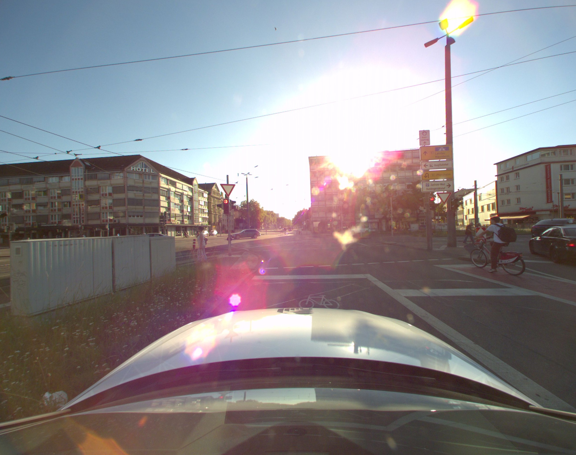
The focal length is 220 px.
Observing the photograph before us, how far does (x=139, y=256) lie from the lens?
15.8 feet

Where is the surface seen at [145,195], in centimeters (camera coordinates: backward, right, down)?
(-5175, -3518, -719)

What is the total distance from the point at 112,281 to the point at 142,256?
78cm

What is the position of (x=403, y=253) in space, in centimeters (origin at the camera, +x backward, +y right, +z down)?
(-1138, 588, 143)

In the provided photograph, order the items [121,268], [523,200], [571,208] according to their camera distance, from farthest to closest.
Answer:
[523,200], [571,208], [121,268]

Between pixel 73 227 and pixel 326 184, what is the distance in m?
60.9

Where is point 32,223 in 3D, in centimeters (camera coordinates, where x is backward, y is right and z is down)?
(-5211, -6276, -70)

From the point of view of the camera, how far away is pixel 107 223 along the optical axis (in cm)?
4979

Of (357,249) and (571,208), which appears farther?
(571,208)

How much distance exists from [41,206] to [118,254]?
74289 millimetres

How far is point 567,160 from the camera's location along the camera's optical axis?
42446 millimetres

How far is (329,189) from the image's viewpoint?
55.0 metres

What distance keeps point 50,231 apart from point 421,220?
294ft

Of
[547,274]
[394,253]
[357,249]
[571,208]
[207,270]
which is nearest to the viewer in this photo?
[207,270]

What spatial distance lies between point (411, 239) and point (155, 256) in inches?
847

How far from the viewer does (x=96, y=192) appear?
166 feet

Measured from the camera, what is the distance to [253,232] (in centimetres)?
3551

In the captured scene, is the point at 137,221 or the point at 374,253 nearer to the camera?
the point at 374,253

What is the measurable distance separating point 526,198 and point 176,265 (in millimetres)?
67578

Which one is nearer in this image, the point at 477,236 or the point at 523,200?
the point at 477,236

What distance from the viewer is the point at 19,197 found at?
2089 inches

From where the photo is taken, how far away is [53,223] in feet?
169

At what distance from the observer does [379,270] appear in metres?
7.45
